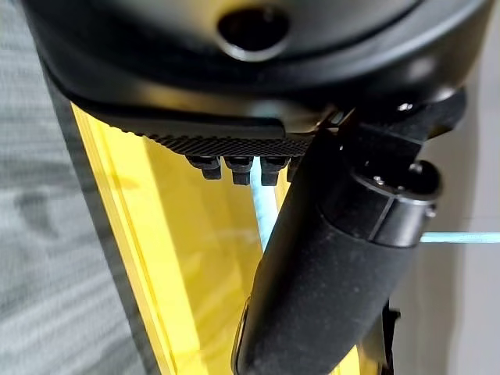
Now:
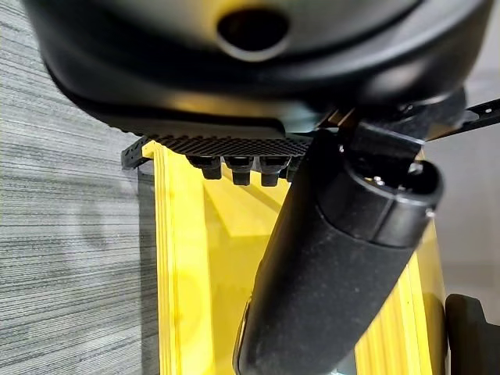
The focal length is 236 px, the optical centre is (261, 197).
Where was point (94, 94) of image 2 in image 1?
on the gripper
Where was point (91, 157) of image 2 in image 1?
out of view
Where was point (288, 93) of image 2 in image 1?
on the gripper
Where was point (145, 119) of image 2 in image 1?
on the gripper
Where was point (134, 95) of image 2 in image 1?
on the gripper
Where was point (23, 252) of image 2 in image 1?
out of view
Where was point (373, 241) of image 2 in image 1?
on the gripper
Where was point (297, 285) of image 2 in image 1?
on the gripper
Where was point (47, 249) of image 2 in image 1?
out of view
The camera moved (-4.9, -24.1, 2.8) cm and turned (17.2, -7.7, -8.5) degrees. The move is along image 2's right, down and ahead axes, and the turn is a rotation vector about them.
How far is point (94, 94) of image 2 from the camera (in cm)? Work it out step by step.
Same point in image 1: it moves with the camera, so can't triangulate
Estimated depth ≈ 5.2 cm
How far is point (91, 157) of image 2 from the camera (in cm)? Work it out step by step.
Same point in image 1: out of view, so can't triangulate
Estimated depth ≈ 55.5 cm
